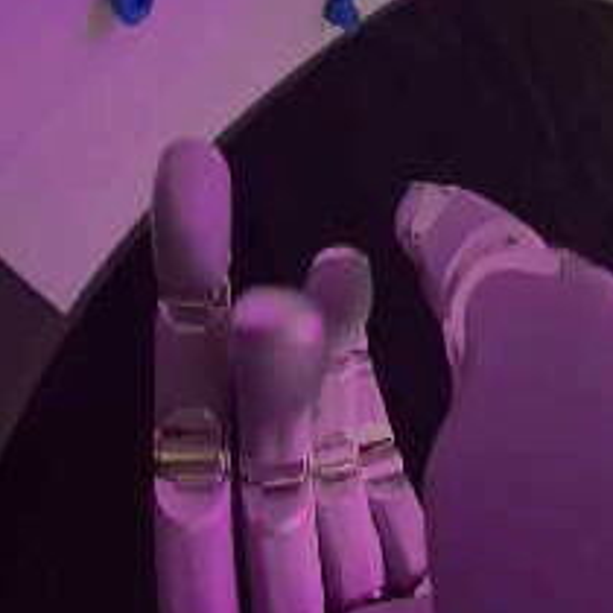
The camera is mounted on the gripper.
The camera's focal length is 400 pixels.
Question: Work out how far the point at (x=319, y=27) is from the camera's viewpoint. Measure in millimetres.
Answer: 271mm

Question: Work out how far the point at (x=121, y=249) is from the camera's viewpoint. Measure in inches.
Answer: 9.8in

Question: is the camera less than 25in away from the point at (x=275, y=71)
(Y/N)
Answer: Y

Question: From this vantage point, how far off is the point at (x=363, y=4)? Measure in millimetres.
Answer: 292mm

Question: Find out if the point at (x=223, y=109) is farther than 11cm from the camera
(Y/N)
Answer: Y

